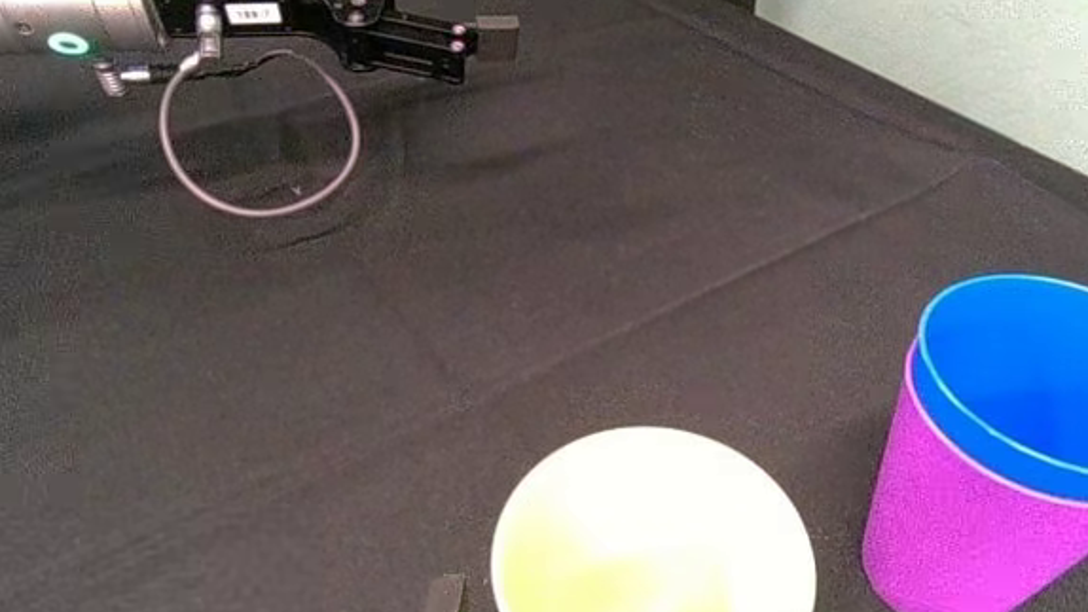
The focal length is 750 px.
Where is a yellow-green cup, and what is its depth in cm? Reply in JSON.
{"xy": [652, 580], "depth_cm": 18.5}
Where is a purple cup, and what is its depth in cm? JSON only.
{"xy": [963, 533], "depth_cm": 17.8}
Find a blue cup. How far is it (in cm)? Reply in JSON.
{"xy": [1049, 381], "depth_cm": 20.0}
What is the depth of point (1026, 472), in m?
0.155
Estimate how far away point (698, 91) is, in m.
0.464
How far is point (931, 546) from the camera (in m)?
0.191
